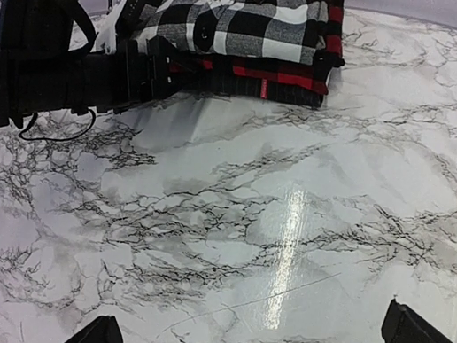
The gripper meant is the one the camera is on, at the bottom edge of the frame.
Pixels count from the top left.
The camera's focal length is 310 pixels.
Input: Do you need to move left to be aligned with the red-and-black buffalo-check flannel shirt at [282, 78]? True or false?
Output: false
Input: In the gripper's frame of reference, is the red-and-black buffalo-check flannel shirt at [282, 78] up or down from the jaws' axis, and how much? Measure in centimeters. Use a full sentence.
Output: The up/down move of the end effector in its own frame that lines it up with the red-and-black buffalo-check flannel shirt at [282, 78] is 5 centimeters up.
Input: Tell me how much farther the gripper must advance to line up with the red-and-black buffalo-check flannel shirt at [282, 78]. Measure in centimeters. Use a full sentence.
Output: The red-and-black buffalo-check flannel shirt at [282, 78] lies ahead of the gripper tips, along the gripper axis, by 28 centimeters.
